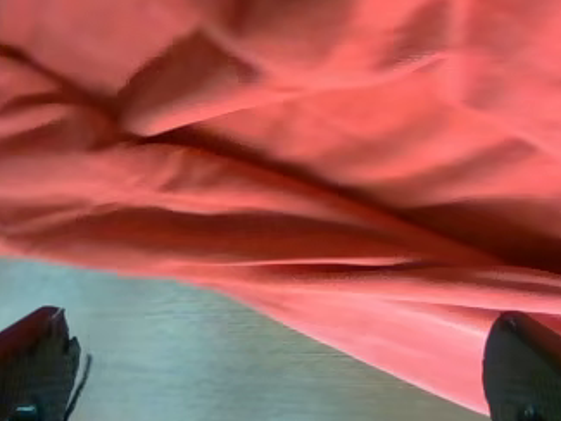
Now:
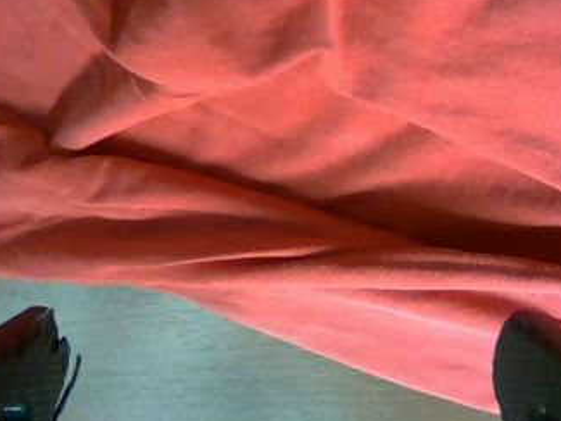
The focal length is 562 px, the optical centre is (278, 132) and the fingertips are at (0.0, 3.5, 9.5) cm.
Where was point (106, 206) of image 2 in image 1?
[175, 197]
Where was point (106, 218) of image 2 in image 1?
[169, 209]
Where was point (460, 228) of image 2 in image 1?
[548, 249]
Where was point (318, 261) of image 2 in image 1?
[401, 273]
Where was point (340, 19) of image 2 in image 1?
[464, 24]
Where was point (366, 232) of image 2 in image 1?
[450, 245]
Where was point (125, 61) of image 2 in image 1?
[243, 47]
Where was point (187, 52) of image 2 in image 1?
[316, 44]
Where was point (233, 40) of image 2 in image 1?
[366, 35]
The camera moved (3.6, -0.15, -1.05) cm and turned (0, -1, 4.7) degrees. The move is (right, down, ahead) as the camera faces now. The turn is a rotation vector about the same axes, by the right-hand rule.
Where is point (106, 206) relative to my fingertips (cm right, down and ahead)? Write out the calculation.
Match in image 1: (175, 197)
Lens distortion: small
Without the rotation = (175, 197) rotated by (0, 1, -4.7) degrees = (191, 205)
Disparity in x = 191 - 106 = 85 px
Pixels from centre = 191 - 278 = -87 px
Depth = (focal length * move right - pixels from centre * move ahead) / disparity = (562 * 3.6 - (-87) * (-1.05)) / 85 = (2023.2 - 91.35) / 85 = 1931.85 / 85 = 22.7 cm
Right of the camera = (x - centre x) * depth / focal length = (106 - 278) * 22.7 / 562 = -6.9 cm
Down from the camera = (y - centre y) * depth / focal length = (206 - 132) * 22.7 / 562 = 3.0 cm
Offset = (right, down, depth) - fingertips = (-6.9, 3.0, 22.7) - (0.0, 3.5, 9.5) = (-6.9, -0.5, 13.2) cm
Is that point where the fingertips would close? no
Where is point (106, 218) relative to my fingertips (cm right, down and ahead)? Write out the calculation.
Match in image 1: (169, 209)
Lens distortion: small
Without the rotation = (169, 209) rotated by (0, 1, -4.7) degrees = (186, 217)
Disparity in x = 186 - 106 = 80 px
Pixels from centre = 186 - 278 = -92 px
Depth = (focal length * move right - pixels from centre * move ahead) / disparity = (562 * 3.6 - (-92) * (-1.05)) / 80 = (2023.2 - 96.6) / 80 = 1926.6 / 80 = 24.1 cm
Right of the camera = (x - centre x) * depth / focal length = (106 - 278) * 24.1 / 562 = -7.4 cm
Down from the camera = (y - centre y) * depth / focal length = (218 - 132) * 24.1 / 562 = 3.7 cm
Offset = (right, down, depth) - fingertips = (-7.4, 3.7, 24.1) - (0.0, 3.5, 9.5) = (-7.4, 0.2, 14.6) cm
Is that point where the fingertips would close? no
